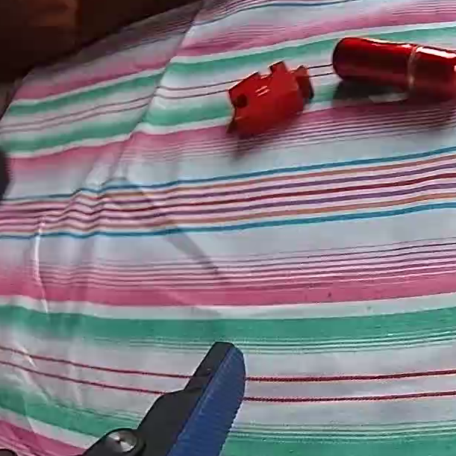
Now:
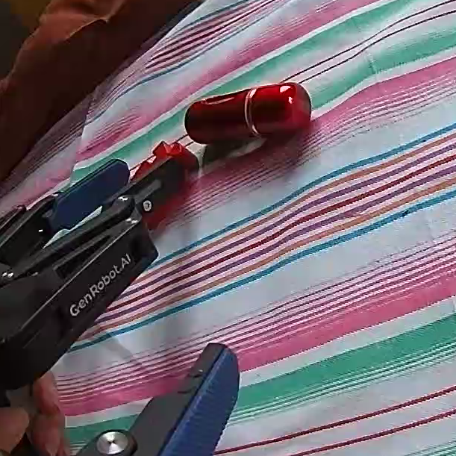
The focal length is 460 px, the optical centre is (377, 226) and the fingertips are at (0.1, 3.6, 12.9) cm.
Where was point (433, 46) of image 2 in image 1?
out of view
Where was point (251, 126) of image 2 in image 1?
[410, 77]
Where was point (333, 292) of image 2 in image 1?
out of view
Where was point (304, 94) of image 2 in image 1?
out of view
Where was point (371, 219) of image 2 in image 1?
out of view
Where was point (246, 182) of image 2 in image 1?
[382, 127]
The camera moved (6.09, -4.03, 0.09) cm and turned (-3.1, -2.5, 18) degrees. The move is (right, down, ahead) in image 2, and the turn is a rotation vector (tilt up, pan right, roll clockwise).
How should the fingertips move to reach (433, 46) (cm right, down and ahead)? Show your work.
Match in image 1: out of view, so can't triangulate
Depth by eye ≈ 21.7 cm
Right of the camera ≈ 2.8 cm
Down from the camera ≈ -9.0 cm
Offset = (right, down, depth) − fingertips = (2.8, -9.0, 21.7) − (0.1, 3.6, 12.9) = (2.7, -12.6, 8.8) cm
Between the fingers? no
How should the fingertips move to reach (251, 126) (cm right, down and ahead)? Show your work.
Match in image 1: (410, 77)
Lens distortion: small
Without the rotation = (410, 77) rotated by (3.1, 2.5, -18) degrees = (378, 43)
Shift in x = 378 − 251 = 127 px
Pixels from centre = 378 − 377 = 1 px
Depth = (focal length × move right − pixels from centre × move ahead) / shift = (460 × 6.09 − 1 × 0.09) / 127 = (2801.4 − 0.09) / 127 = 2801.31 / 127 = 22.1 cm
Right of the camera ≈ -6.3 cm
Down from the camera ≈ -5.0 cm
Offset = (right, down, depth) − fingertips = (-6.3, -5.0, 22.1) − (0.1, 3.6, 12.9) = (-6.4, -8.6, 9.2) cm
Between the fingers? no
